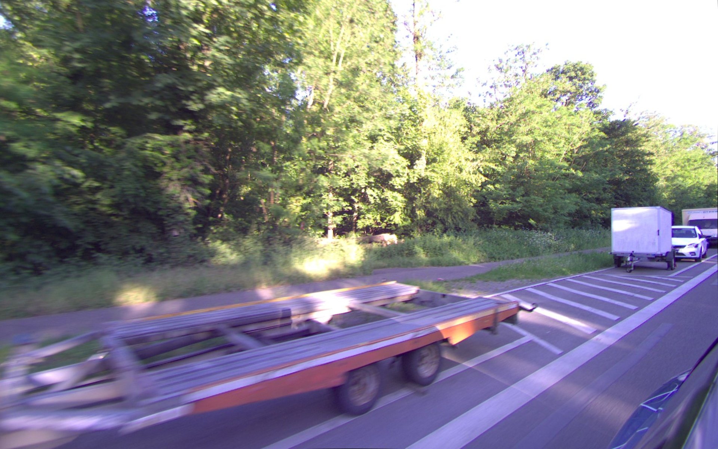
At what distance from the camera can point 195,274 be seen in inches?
346

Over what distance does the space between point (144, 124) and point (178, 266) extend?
18.6 feet

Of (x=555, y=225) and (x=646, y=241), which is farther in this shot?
(x=555, y=225)

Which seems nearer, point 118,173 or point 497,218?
point 118,173

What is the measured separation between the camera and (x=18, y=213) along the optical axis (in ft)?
25.0

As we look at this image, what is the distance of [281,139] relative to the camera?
1083 cm

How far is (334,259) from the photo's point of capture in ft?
36.4

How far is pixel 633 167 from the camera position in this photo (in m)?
32.8

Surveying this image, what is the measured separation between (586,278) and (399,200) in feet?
34.8

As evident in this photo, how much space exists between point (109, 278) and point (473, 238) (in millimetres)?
14016

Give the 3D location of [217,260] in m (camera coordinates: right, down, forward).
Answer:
(-3.86, 1.11, 10.51)

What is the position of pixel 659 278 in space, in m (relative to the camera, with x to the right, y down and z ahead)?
(8.32, 1.53, 10.10)

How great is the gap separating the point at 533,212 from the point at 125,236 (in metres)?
20.1

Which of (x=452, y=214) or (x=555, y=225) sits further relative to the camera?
(x=555, y=225)

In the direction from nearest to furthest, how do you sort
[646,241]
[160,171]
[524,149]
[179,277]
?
1. [179,277]
2. [160,171]
3. [646,241]
4. [524,149]

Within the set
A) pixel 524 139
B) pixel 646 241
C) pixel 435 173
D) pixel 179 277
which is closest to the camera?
pixel 179 277

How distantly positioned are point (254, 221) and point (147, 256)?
245 inches

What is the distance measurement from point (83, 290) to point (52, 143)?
411cm

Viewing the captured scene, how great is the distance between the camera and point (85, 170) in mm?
8640

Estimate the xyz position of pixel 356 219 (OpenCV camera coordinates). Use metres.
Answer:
(0.12, -0.07, 23.92)

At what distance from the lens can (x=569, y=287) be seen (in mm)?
8632

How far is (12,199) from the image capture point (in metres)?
7.38

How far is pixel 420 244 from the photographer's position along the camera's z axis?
50.0 feet
